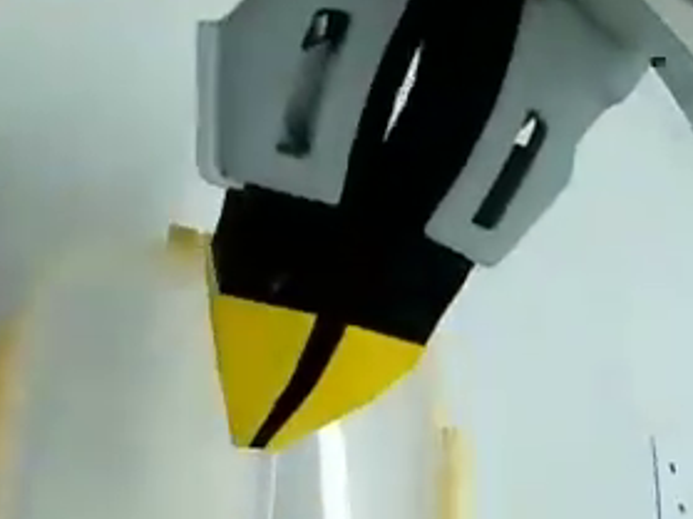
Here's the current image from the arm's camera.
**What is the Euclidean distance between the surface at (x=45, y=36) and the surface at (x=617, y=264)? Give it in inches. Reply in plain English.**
Best guess: 19.4 inches.

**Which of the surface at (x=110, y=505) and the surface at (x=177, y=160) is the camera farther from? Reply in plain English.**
That would be the surface at (x=177, y=160).

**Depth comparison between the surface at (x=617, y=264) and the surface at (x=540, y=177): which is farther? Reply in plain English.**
The surface at (x=617, y=264) sits farther back.

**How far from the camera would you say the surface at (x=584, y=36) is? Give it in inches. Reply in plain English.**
Roughly 3.6 inches.

